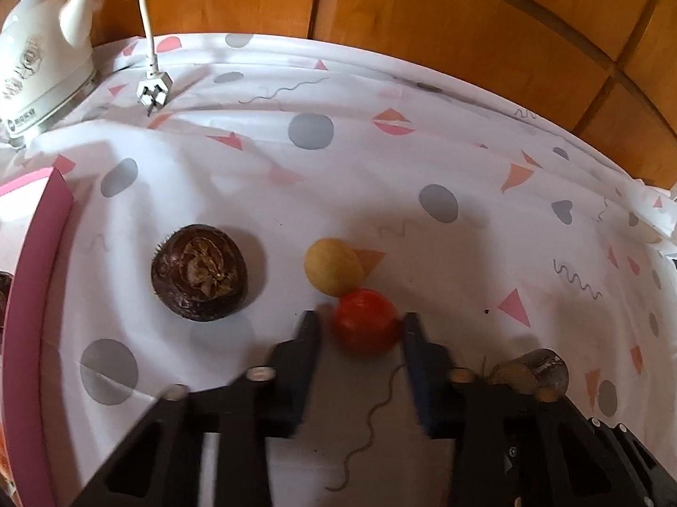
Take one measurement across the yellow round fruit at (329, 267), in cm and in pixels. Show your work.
Real span ≈ 2.5 cm
Endpoints: (308, 278), (357, 254)
Span in the image = √((357 - 308)² + (278 - 254)²) = 55 px
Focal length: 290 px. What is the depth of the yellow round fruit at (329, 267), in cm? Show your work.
Distance = focal length · real span / span in the image = 290 · 2.5 / 55 = 13.2 cm
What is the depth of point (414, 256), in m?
0.16
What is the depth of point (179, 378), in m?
0.09
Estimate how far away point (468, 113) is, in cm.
26.9
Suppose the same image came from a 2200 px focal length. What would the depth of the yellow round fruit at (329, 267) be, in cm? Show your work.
Distance = focal length · real span / span in the image = 2200 · 2.5 / 55 = 100.0 cm
